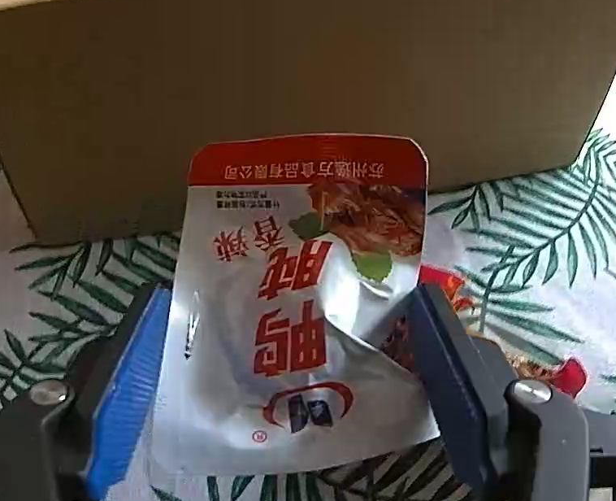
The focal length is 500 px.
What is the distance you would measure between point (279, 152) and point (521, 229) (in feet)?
0.544

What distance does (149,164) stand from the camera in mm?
191

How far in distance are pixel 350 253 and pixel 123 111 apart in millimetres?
103

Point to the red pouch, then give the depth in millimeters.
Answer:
(306, 301), 111 millimeters

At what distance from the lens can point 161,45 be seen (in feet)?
0.489

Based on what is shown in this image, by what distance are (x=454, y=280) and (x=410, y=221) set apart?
0.279 feet

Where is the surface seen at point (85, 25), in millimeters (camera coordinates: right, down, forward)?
(-71, -69, 135)

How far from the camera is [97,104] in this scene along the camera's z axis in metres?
0.161

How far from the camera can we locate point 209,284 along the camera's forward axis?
0.119 metres

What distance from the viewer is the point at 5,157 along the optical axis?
168mm

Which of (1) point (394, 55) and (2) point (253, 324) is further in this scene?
(1) point (394, 55)

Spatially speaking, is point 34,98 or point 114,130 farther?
point 114,130

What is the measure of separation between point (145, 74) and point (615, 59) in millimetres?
227

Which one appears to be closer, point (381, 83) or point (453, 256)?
point (381, 83)

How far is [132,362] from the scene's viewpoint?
8.8cm

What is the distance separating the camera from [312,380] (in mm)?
106

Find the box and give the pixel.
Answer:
(298, 81)

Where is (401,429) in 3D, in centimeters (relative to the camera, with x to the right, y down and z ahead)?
(2.0, 3.9, 10.3)

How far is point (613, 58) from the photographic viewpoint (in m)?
0.209
